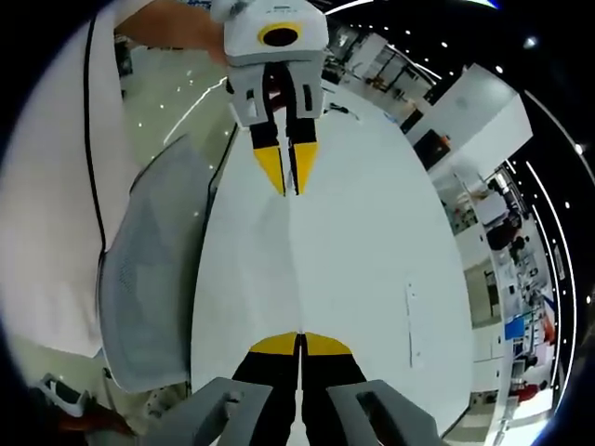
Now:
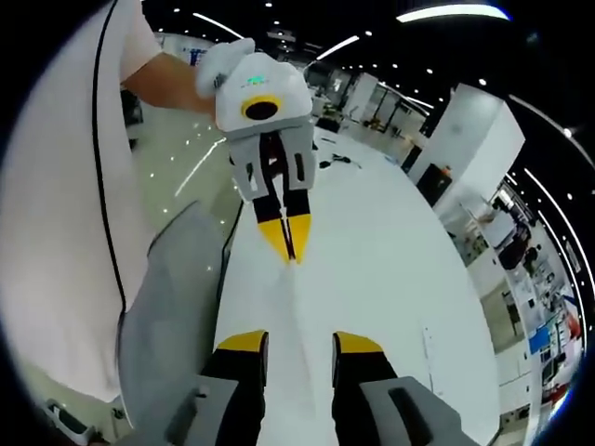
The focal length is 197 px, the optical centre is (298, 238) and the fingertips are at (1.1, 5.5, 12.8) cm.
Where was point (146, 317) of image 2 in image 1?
[127, 257]
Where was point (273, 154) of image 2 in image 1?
[277, 88]
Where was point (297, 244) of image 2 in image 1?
[301, 172]
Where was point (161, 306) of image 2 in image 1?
[143, 245]
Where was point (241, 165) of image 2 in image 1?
[240, 92]
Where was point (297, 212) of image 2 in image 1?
[303, 140]
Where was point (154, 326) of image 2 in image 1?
[136, 267]
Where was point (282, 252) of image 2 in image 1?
[277, 184]
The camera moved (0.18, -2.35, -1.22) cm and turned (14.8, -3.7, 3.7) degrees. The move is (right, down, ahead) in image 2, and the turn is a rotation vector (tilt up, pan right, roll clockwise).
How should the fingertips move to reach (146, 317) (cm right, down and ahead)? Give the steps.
In image 1: (127, 257)
Lens distortion: too large to triangulate
Depth by eye ~ 20.5 cm
Right of the camera ~ -22.2 cm
Down from the camera ~ 11.5 cm
From the fingertips = (right, down, depth) - fingertips = (-22.2, 11.5, 20.5) - (1.1, 5.5, 12.8) = (-23.3, 6.0, 7.7) cm
Would closing now pinch that exact spot? no
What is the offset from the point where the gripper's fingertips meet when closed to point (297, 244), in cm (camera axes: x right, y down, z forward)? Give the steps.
In image 1: (301, 172)
Lens distortion: too large to triangulate
Depth by eye ~ 18.1 cm
Right of the camera = (x - centre x) * depth / focal length = (297 - 298) * 18.1 / 197 = -0.1 cm
Down from the camera = (y - centre y) * depth / focal length = (244 - 238) * 18.1 / 197 = 0.6 cm
From the fingertips = (right, down, depth) - fingertips = (-0.1, 0.6, 18.1) - (1.1, 5.5, 12.8) = (-1.2, -4.9, 5.3) cm
Would closing now pinch that exact spot? no
